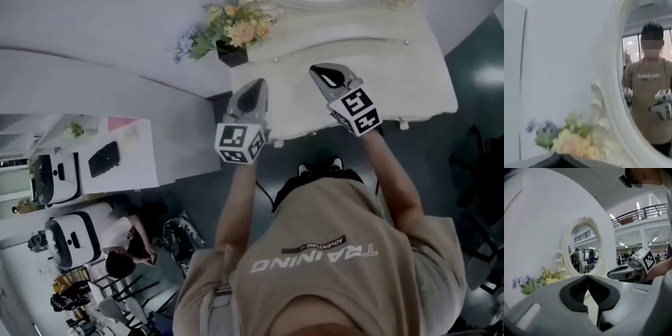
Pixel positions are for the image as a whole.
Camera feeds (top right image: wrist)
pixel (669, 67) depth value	15 inches.
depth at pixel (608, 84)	17 inches.
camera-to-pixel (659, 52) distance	16 inches.
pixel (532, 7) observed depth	35 inches.
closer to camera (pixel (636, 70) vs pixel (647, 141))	Pixel (647, 141).
